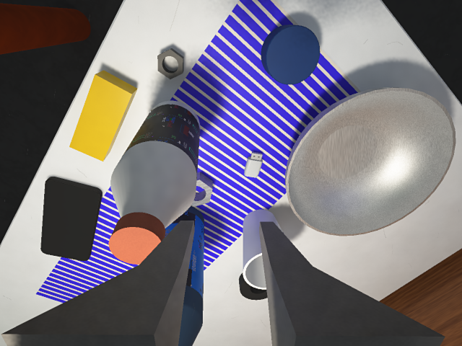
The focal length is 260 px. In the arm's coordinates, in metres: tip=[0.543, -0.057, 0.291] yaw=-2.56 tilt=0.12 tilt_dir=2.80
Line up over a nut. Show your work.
Nut: at (164, 69)
Spot straight below the gripper: (215, 99)
Error right in the image ≈ -0.053 m
Error up in the image ≈ 0.035 m
Image right, in the arm's axes = (cos(yaw), sin(yaw)) = (cos(-2.56), sin(-2.56)) = (-0.836, -0.549)
Image up, in the arm's axes = (-sin(yaw), cos(yaw)) = (0.549, -0.836)
Move = error right × image right + error up × image up = -0.053 × (-0.836, -0.549) + 0.035 × (0.549, -0.836) = (0.064, 0.000) m
New position = tip + move = (0.543, -0.057) + (0.064, 0.000) = (0.607, -0.057) m
Distance to move = √(0.064² + 0.000²) = 0.064 m
Lined up already (within 0.02 m)? 0.064 ≥ 0.02, so no
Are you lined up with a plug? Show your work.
Plug: at (253, 165)
Spot straight below the gripper: (215, 99)
Error right in the image ≈ 0.050 m
Error up in the image ≈ -0.083 m
Image right, in the arm's axes = (cos(yaw), sin(yaw)) = (cos(-2.56), sin(-2.56)) = (-0.836, -0.549)
Image up, in the arm's axes = (-sin(yaw), cos(yaw)) = (0.549, -0.836)
Move = error right × image right + error up × image up = 0.050 × (-0.836, -0.549) + (-0.083) × (0.549, -0.836) = (-0.087, 0.042) m
New position = tip + move = (0.543, -0.057) + (-0.087, 0.042) = (0.456, -0.015) m
Distance to move = √((-0.087)² + 0.042²) = 0.097 m
Lined up (within 0.02 m)? 0.097 ≥ 0.02, so no
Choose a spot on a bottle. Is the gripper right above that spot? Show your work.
Bottle: at (154, 179)
Spot straight below the gripper: (215, 99)
Error right in the image ≈ -0.044 m
Error up in the image ≈ -0.012 m
Image right, in the arm's axes = (cos(yaw), sin(yaw)) = (cos(-2.56), sin(-2.56)) = (-0.836, -0.549)
Image up, in the arm's axes = (-sin(yaw), cos(yaw)) = (0.549, -0.836)
Move = error right × image right + error up × image up = -0.044 × (-0.836, -0.549) + (-0.012) × (0.549, -0.836) = (0.030, 0.034) m
New position = tip + move = (0.543, -0.057) + (0.030, 0.034) = (0.573, -0.023) m
Distance to move = √(0.030² + 0.034²) = 0.045 m
Lined up (within 0.02 m)? 0.045 ≥ 0.02, so no
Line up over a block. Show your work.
Block: at (102, 115)
Spot straight below the gripper: (215, 99)
Error right in the image ≈ -0.121 m
Error up in the image ≈ -0.010 m
Image right, in the arm's axes = (cos(yaw), sin(yaw)) = (cos(-2.56), sin(-2.56)) = (-0.836, -0.549)
Image up, in the arm's axes = (-sin(yaw), cos(yaw)) = (0.549, -0.836)
Move = error right × image right + error up × image up = -0.121 × (-0.836, -0.549) + (-0.010) × (0.549, -0.836) = (0.096, 0.075) m
New position = tip + move = (0.543, -0.057) + (0.096, 0.075) = (0.639, 0.018) m
Distance to move = √(0.096² + 0.075²) = 0.122 m
Lined up already (within 0.02 m)? 0.122 ≥ 0.02, so no
